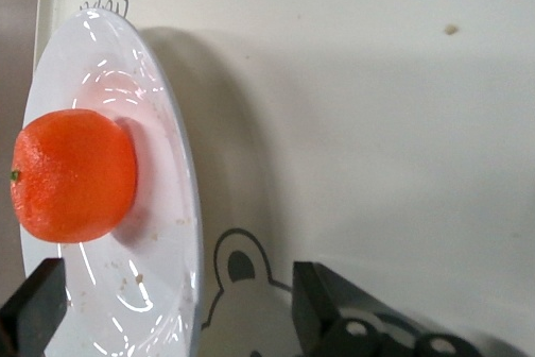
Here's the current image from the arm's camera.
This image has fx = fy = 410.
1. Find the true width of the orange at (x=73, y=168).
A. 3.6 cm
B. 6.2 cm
B
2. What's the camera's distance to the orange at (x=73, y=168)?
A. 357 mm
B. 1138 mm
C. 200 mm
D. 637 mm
C
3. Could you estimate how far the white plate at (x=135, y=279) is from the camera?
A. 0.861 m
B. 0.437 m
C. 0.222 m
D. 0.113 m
C
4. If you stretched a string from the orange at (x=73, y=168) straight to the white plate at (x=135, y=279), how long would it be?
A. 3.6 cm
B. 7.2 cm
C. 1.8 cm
B
